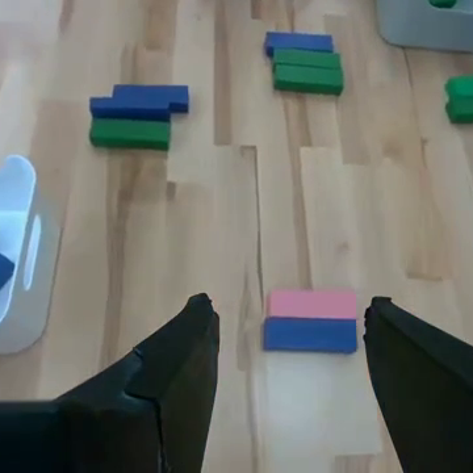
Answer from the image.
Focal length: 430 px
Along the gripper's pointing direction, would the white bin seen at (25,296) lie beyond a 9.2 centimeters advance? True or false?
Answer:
True.
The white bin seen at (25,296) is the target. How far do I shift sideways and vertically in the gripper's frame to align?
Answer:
171 millimeters left; 82 millimeters down.
